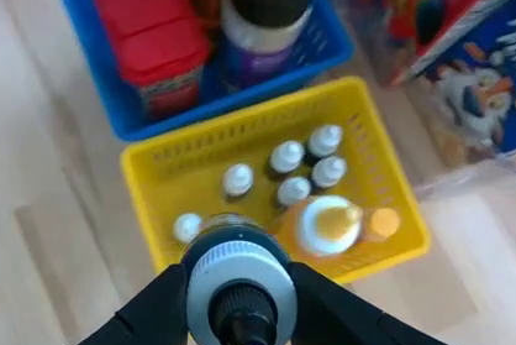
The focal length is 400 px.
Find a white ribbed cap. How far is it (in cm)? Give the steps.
Position in the image: (287, 157)
Endpoints: (271, 165), (303, 149)
Span in the image = sqrt((303 - 271)^2 + (165 - 149)^2) = 36 px
Actual span: about 2.2 cm
Distance from the camera = focal length * actual span / span in the image = 400 * 2.2 / 36 = 24.4 cm
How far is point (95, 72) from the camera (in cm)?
23.7
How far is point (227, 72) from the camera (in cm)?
26.3
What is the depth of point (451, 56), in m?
0.248
